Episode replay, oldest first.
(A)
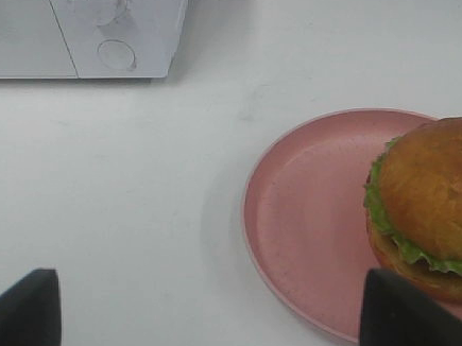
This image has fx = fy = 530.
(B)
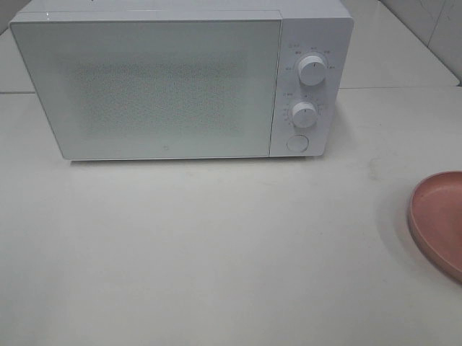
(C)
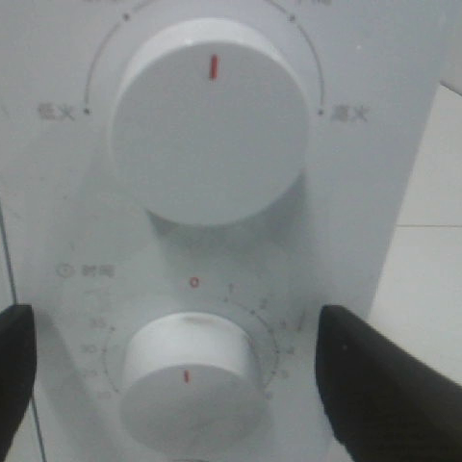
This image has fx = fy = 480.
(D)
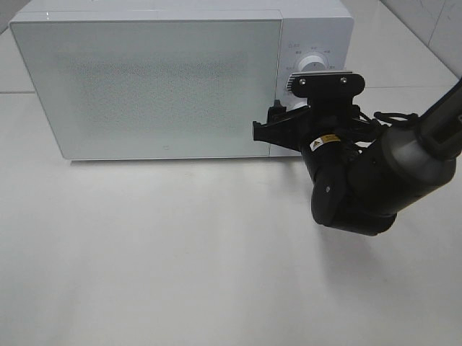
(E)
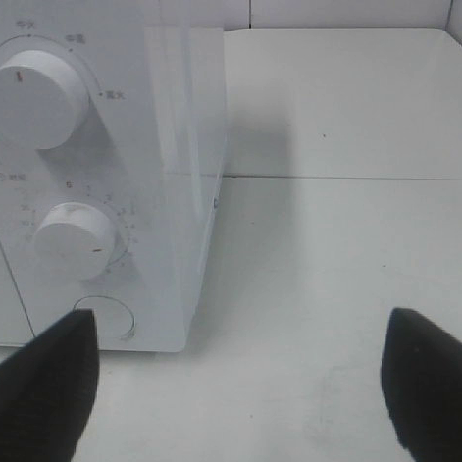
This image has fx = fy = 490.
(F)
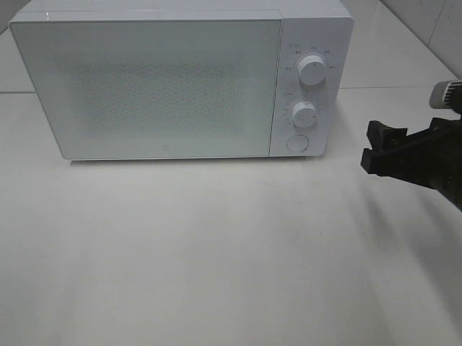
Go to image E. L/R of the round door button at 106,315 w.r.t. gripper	left
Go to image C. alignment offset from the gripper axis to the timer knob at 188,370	0.2 cm to the right and 0.4 cm down
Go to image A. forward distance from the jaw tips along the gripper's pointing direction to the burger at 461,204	17.6 cm
